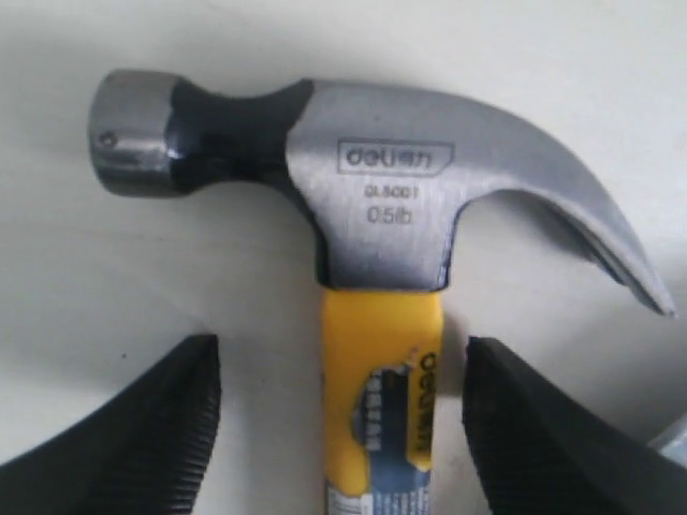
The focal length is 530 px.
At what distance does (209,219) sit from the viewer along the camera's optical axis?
116 mm

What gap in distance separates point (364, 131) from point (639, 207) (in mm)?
71

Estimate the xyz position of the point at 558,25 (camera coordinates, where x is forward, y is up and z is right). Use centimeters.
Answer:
(10.9, 4.3, 4.4)

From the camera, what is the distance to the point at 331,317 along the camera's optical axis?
0.334 ft

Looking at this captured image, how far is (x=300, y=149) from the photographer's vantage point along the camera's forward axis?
0.09m

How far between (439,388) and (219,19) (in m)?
0.10

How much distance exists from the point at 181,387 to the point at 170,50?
6.6 centimetres

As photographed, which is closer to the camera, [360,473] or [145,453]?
[145,453]

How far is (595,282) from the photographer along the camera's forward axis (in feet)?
0.41

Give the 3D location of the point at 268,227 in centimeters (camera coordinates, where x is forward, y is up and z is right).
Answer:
(11.7, 0.1, -1.6)

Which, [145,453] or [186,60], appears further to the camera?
[186,60]

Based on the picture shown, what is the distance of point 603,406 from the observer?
0.432 feet

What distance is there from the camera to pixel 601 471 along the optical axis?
0.226ft

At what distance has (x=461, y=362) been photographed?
0.417ft

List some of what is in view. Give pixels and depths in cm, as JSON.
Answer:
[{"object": "hammer", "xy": [378, 231], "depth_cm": 9.4}]

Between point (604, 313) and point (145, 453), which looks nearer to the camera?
point (145, 453)

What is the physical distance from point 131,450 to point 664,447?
111 millimetres

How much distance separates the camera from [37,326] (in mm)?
121
